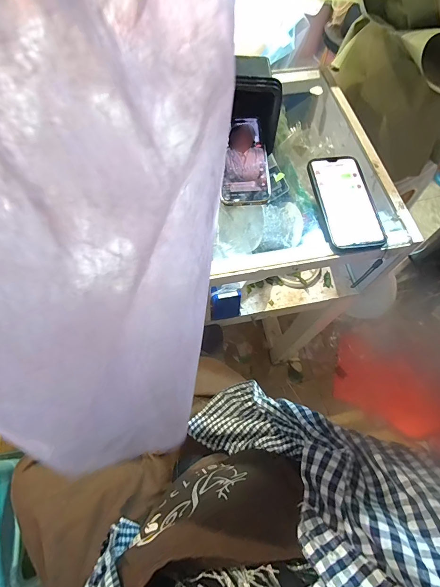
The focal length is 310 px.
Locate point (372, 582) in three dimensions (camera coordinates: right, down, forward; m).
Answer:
(0.072, 0.136, 0.145)

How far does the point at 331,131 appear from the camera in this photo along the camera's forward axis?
579 mm

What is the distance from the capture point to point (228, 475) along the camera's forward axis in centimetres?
29.2

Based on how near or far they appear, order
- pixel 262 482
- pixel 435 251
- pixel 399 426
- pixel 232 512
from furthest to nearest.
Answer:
pixel 399 426 > pixel 435 251 > pixel 262 482 > pixel 232 512

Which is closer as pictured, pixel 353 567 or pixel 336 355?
pixel 353 567

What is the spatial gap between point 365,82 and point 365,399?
0.936 meters

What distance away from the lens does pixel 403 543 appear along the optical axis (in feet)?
0.464

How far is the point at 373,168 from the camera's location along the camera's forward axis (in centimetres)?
47.7

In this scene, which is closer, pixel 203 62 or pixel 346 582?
pixel 203 62

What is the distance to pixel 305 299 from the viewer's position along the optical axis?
56.5 centimetres

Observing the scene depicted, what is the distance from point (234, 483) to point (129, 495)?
32.1 centimetres

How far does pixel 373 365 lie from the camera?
1.071 metres

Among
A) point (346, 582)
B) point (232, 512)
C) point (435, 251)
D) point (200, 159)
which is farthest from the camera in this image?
point (435, 251)

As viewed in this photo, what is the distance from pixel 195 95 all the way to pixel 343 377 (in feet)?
3.857

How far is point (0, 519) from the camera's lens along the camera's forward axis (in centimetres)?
56.5

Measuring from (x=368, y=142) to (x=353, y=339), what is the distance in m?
0.770

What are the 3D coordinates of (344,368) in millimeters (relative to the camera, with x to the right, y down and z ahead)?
(448, 270, 1108)

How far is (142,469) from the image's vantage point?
521 mm

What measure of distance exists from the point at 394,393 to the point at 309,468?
1.029m

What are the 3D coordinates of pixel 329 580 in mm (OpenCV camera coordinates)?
(53, 138, 149)

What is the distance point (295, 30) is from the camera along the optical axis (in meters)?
1.101

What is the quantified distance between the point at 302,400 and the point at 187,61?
1133 mm
